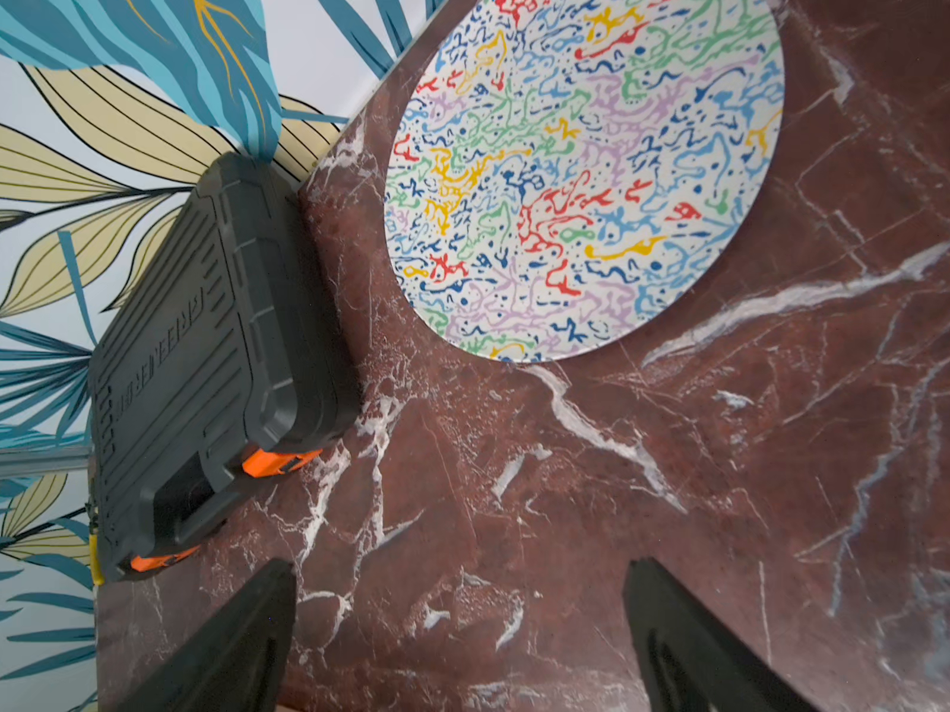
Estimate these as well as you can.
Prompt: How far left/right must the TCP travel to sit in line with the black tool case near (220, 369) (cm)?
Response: Left by 20 cm.

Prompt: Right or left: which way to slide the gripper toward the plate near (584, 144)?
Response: Right.

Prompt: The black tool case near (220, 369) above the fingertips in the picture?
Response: Yes.

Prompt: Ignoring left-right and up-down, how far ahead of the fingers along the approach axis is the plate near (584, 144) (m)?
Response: 0.22 m.

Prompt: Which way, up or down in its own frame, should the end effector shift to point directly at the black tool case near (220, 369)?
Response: Down.

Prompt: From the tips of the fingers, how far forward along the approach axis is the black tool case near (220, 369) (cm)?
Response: 22 cm.

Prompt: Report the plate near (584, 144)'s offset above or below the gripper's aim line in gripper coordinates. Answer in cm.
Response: Up by 8 cm.

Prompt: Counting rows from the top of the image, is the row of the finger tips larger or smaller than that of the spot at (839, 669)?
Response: Smaller.

